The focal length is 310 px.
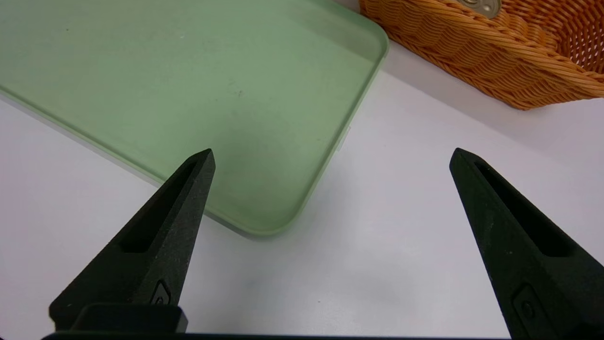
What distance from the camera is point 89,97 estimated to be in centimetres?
28.3

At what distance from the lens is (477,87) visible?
33.9 centimetres

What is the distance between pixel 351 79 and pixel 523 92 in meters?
0.175

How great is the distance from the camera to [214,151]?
0.278 meters

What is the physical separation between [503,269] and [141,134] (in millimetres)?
284

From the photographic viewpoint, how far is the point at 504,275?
0.265 feet

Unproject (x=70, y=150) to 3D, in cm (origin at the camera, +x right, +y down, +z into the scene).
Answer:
(-19.9, -1.7, 26.5)

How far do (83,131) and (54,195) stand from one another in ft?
0.192

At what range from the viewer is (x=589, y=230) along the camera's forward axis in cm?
29.5

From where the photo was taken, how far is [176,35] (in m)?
0.319

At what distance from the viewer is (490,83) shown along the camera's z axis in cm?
32.6

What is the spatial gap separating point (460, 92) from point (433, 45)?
0.061 metres

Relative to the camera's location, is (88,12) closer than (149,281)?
No

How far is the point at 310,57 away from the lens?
32.9 cm

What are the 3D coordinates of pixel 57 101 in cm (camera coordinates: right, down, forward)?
(-22.0, -6.2, 27.8)

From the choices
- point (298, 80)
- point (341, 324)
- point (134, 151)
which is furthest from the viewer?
point (298, 80)

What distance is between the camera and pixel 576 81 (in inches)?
9.90

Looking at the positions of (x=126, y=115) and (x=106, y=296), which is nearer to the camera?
(x=106, y=296)

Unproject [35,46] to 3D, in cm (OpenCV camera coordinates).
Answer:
(-25.4, -11.7, 29.5)

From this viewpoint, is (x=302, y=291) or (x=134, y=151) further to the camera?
(x=134, y=151)

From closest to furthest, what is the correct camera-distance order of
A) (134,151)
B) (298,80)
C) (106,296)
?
(106,296), (134,151), (298,80)

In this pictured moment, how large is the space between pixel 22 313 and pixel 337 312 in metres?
0.228

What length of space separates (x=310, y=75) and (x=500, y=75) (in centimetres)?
19.0
